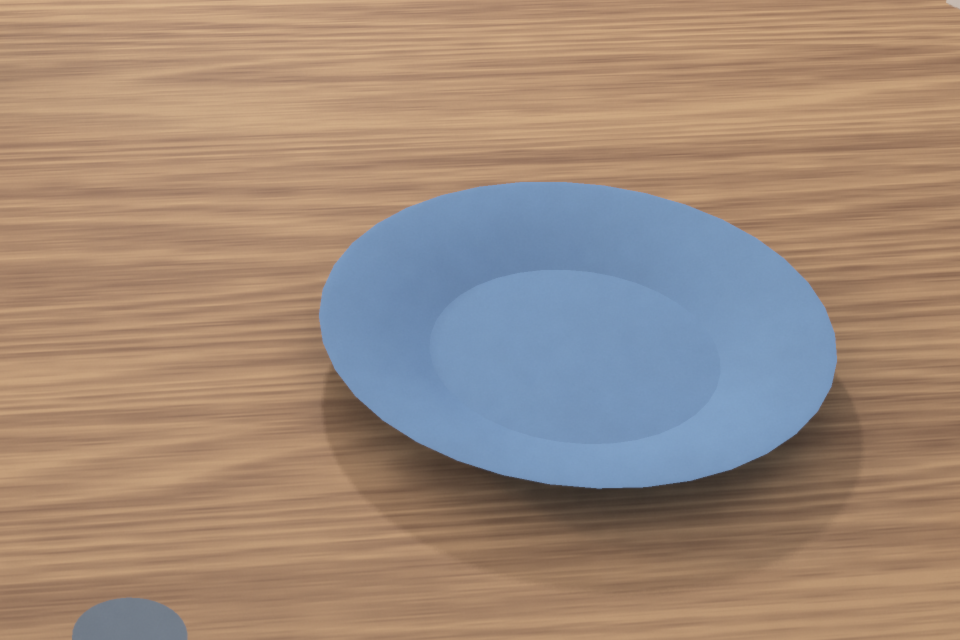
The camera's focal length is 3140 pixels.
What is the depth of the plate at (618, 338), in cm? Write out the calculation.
Physical size: about 18.0 cm
Endpoints: (319, 312), (836, 357)
Size in the image = sqrt((836 - 319)^2 + (357 - 312)^2) = 519 px
Distance from the camera = focal length * physical size / size in the image = 3140 * 18.0 / 519 = 108.9 cm
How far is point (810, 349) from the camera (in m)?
1.097
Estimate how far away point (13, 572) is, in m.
0.992
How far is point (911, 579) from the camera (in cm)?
102.3
